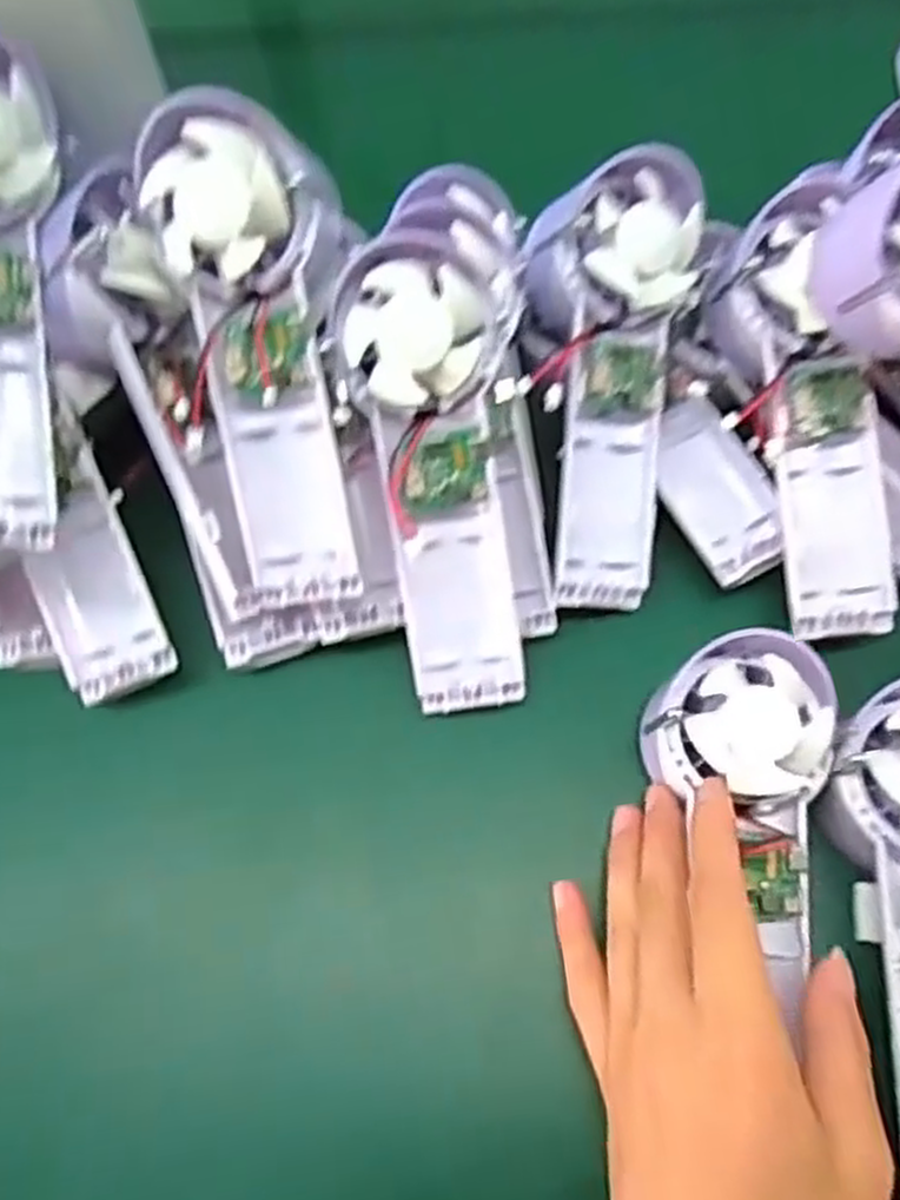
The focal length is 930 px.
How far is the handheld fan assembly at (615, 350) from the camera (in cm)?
38.9
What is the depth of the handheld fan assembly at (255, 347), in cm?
34.2
